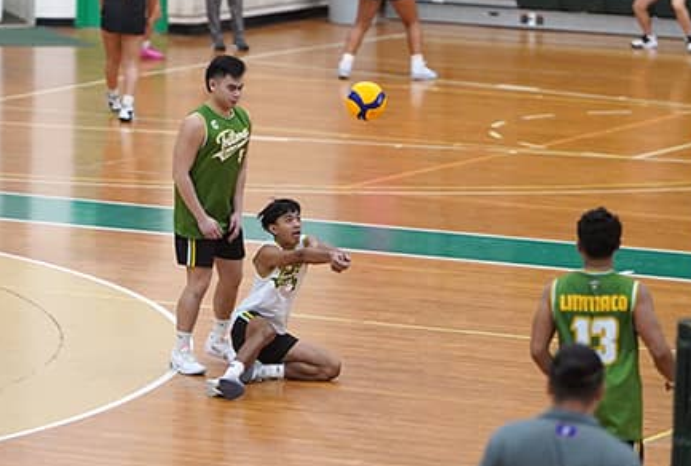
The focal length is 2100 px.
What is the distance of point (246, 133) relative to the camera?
1259cm

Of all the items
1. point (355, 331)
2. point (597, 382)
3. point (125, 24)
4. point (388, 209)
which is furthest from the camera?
point (125, 24)

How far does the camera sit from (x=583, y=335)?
8.38m

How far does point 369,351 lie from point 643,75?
14657 mm

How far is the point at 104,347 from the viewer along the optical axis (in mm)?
13201

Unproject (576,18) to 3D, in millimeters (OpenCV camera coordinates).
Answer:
(3609, -3346, 32833)

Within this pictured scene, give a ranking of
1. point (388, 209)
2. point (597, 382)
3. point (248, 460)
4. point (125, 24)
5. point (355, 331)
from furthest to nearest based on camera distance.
point (125, 24) → point (388, 209) → point (355, 331) → point (248, 460) → point (597, 382)

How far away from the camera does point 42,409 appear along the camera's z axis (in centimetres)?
1184

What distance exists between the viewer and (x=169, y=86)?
972 inches

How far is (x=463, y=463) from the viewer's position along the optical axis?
1108 centimetres

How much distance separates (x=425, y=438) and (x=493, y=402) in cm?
83

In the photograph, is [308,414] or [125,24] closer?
[308,414]

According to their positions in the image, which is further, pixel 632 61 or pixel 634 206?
pixel 632 61

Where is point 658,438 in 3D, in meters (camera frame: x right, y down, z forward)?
(1.75, 1.15, 11.71)

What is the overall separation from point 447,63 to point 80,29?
18.0 feet

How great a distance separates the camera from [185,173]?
40.7 feet

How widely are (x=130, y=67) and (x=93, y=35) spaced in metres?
7.46

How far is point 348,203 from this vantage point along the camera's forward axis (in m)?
18.1

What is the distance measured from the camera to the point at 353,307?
1455 centimetres

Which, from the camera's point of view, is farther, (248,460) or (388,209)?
(388,209)

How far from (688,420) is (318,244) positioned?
5452 millimetres

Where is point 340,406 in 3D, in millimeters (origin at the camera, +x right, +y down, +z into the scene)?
(-28, 1003, 12137)

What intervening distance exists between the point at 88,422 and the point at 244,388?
3.89 feet
